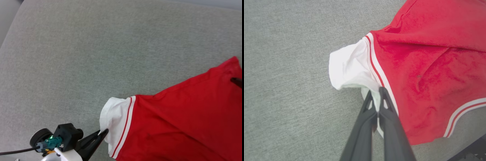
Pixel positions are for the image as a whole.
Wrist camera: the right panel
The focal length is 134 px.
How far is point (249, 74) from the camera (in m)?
0.165
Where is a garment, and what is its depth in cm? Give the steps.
Pixel: (442, 69)
Opposite edges: (397, 12), (472, 109)
Size in pixels = √((472 - 397)² + (109 - 12)²) = 123 px
Physical size ≈ 21.3 cm
Depth = focal length · physical size / size in pixels = 134 · 21.3 / 123 = 23.2 cm
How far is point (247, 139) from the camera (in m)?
0.147
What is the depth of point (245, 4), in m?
0.197
